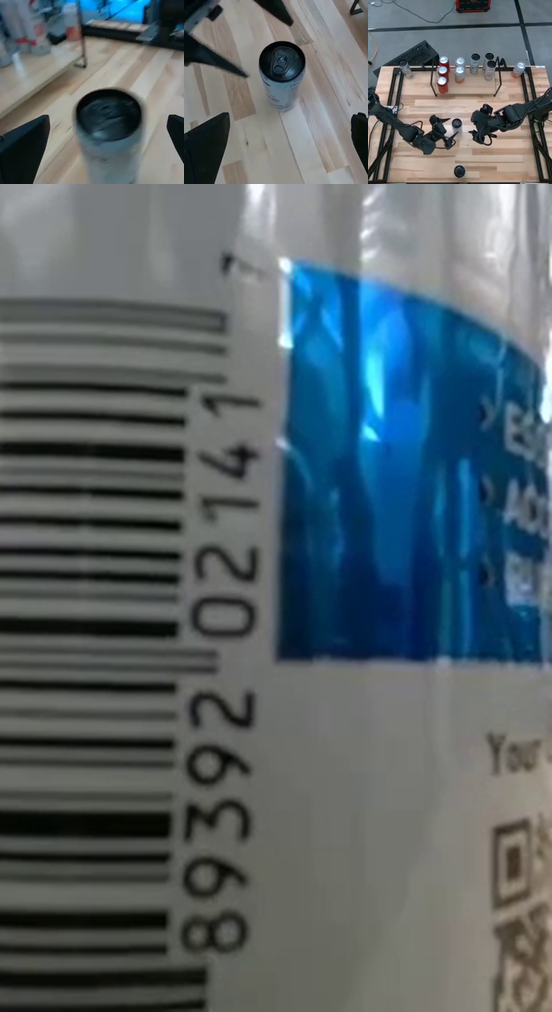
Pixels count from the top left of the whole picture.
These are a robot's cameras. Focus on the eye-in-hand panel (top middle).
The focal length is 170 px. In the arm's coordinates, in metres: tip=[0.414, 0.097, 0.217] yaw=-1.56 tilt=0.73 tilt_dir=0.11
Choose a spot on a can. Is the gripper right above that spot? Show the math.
Can: pixel (282, 74)
Where the gripper would land: (292, 144)
Gap right in the picture ≈ -0.009 m
Gap up in the picture ≈ 0.063 m
Picture right, in the arm's axes = (cos(yaw), sin(yaw)) = (cos(-1.56), sin(-1.56)) = (0.011, -1.000)
Picture up, in the arm's axes = (-sin(yaw), cos(yaw)) = (1.000, 0.011)
Move = gap right · picture right + gap up · picture up = -0.009 · (0.011, -1.000) + 0.063 · (1.000, 0.011) = (0.063, 0.010) m
New position = tip + move = (0.414, 0.097) + (0.063, 0.010) = (0.477, 0.107) m
Distance to move = √(0.063² + 0.010²) = 0.064 m
Lined up (within 0.02 m)? 0.064 ≥ 0.02, so no
